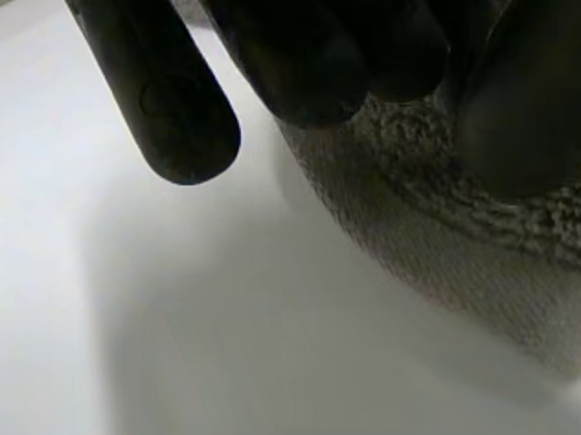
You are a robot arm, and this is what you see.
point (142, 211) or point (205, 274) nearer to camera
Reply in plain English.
Looks like point (205, 274).
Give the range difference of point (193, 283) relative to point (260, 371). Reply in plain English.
Point (193, 283) is 3.0 cm farther back.
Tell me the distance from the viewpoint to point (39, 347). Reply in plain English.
17.3 cm from the camera.
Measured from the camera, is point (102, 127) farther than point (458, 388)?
Yes
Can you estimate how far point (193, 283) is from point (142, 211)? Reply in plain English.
Looks like 4.2 cm.
